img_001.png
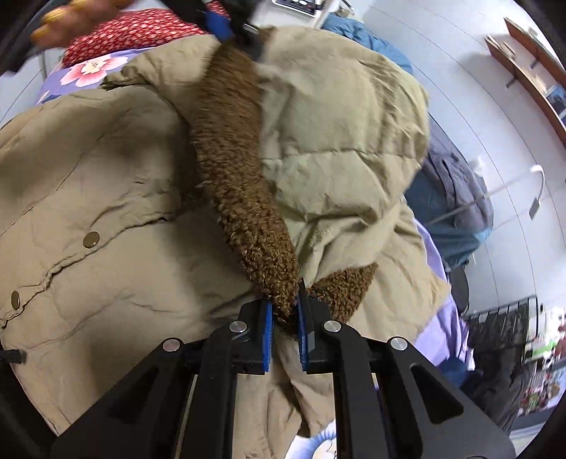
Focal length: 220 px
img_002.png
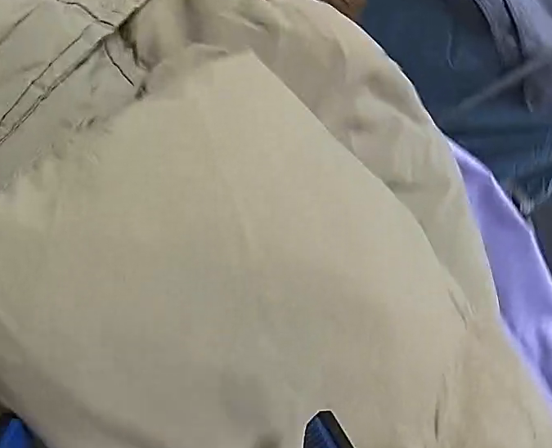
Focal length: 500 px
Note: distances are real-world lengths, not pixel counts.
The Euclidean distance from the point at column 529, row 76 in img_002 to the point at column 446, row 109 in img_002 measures 0.157 m.
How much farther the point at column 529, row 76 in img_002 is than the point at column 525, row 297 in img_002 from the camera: 0.269 m.
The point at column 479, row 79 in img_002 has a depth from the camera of 0.688 m.
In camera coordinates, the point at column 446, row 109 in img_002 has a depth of 0.754 m.
